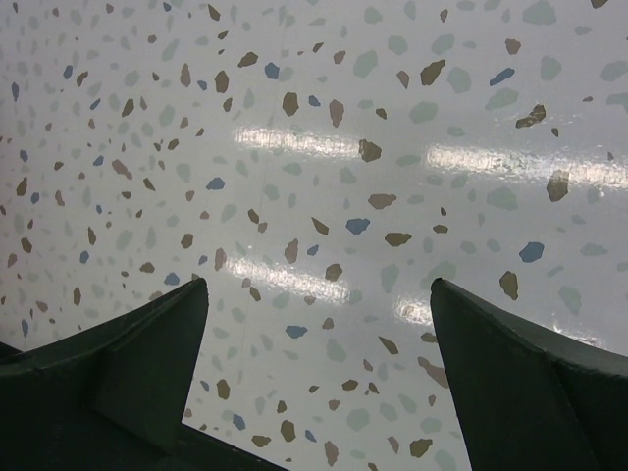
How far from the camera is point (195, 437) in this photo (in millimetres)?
366

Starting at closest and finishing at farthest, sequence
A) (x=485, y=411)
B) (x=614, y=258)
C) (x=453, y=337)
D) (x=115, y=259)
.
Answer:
(x=485, y=411), (x=453, y=337), (x=614, y=258), (x=115, y=259)

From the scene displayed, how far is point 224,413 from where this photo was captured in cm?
35.3

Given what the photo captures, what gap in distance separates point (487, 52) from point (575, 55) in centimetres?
5.2

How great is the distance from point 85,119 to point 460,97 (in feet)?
1.203

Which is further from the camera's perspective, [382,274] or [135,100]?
[135,100]

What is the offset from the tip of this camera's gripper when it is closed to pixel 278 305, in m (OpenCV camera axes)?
(-0.035, 0.036, 0.176)

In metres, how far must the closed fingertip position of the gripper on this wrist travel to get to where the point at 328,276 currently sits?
0.159

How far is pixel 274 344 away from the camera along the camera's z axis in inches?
12.96

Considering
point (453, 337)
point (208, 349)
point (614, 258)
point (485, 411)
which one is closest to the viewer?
point (485, 411)

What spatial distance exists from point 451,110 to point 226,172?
19.0 centimetres

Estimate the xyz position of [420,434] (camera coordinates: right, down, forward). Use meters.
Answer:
(0.074, 0.145, 0.287)

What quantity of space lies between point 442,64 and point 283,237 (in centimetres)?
17.5

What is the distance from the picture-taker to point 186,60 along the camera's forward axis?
345 millimetres

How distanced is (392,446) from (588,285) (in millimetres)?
183

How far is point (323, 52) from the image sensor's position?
0.977 feet

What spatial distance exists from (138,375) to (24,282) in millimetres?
470

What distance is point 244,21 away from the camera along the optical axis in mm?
321

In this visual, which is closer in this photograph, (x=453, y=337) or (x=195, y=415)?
(x=453, y=337)

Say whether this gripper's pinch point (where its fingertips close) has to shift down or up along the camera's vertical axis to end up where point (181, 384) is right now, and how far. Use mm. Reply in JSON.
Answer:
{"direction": "down", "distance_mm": 27}

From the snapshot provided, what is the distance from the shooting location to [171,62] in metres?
0.352

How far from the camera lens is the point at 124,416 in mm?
87

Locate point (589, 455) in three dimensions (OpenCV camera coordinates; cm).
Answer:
(4.6, 3.7, 6.5)

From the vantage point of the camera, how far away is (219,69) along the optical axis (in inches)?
13.11

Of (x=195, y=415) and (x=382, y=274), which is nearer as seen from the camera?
(x=382, y=274)

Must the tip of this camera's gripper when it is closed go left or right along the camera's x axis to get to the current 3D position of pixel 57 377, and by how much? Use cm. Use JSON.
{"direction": "left", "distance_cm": 4.3}

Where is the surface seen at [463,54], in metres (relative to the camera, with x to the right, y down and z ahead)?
(0.097, -0.128, 0.261)
